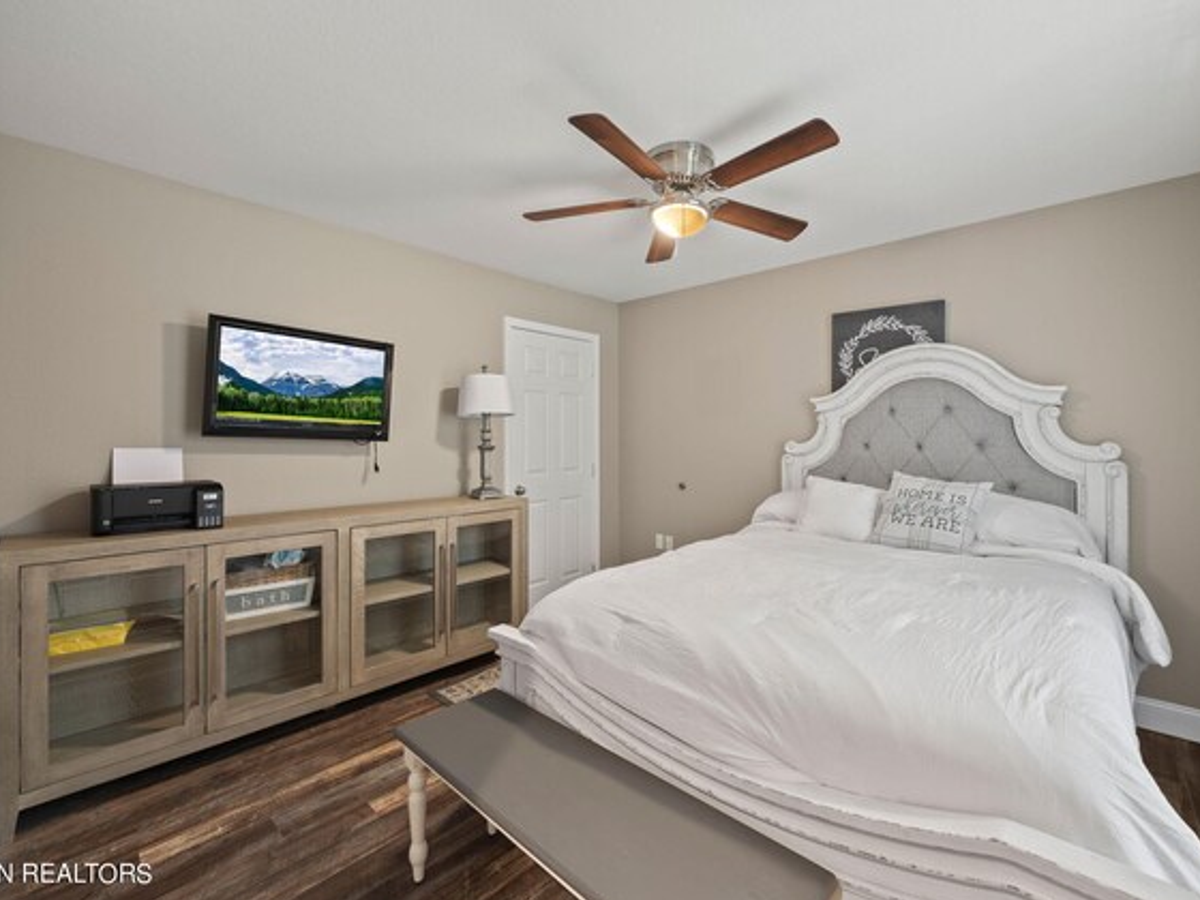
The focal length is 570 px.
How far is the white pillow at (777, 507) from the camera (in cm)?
342.6
